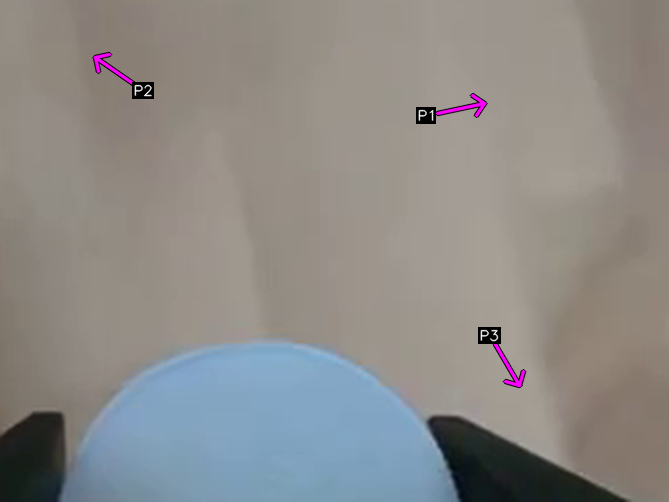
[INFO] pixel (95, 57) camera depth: 32 cm.
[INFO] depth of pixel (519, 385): 32 cm.
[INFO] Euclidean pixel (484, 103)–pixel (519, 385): 11 cm.
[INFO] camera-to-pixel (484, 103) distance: 34 cm.
